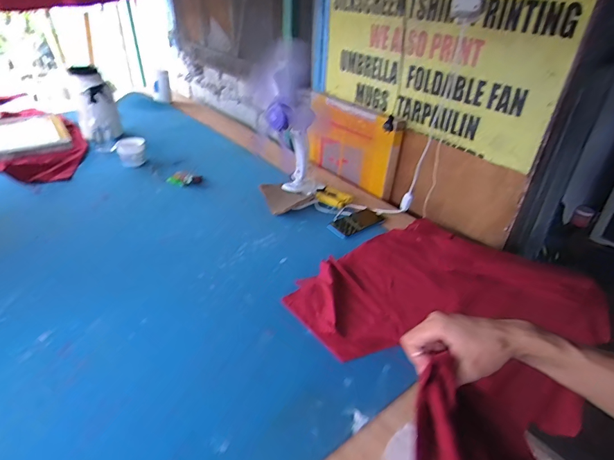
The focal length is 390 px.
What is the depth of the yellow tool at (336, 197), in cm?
119.7
